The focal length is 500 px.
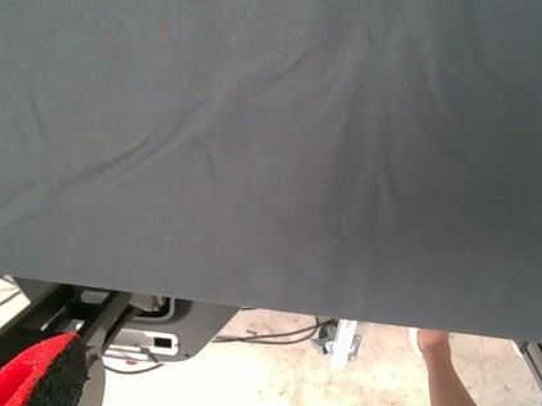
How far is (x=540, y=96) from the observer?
0.21 metres

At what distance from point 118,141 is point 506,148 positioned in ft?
0.58

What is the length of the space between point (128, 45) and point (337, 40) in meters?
0.09

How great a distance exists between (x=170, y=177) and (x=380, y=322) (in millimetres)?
138

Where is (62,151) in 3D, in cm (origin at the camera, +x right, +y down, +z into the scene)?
(-9.7, -2.4, 23.4)

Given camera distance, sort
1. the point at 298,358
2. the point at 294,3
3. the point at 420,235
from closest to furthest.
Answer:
1. the point at 294,3
2. the point at 420,235
3. the point at 298,358

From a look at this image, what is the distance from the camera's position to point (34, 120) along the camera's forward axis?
0.747 ft

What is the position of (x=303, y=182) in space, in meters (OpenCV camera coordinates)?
(0.016, -0.009, 0.235)

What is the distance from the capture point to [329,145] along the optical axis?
226mm

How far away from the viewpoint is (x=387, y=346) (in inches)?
46.91

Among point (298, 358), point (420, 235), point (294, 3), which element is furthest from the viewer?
point (298, 358)

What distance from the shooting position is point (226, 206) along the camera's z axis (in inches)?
9.59

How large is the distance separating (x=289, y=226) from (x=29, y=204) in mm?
130

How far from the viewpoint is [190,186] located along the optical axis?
0.785 feet

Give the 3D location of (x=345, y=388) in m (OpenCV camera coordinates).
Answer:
(0.192, 0.482, 1.258)

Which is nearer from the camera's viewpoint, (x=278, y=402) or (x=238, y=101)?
(x=238, y=101)

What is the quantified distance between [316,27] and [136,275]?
15.4 cm

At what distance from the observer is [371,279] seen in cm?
25.9

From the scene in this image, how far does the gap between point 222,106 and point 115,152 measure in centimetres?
5.6

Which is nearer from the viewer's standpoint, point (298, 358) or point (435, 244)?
point (435, 244)

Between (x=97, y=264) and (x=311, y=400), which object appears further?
(x=311, y=400)

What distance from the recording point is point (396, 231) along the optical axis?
245 mm

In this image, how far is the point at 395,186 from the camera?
0.23 m
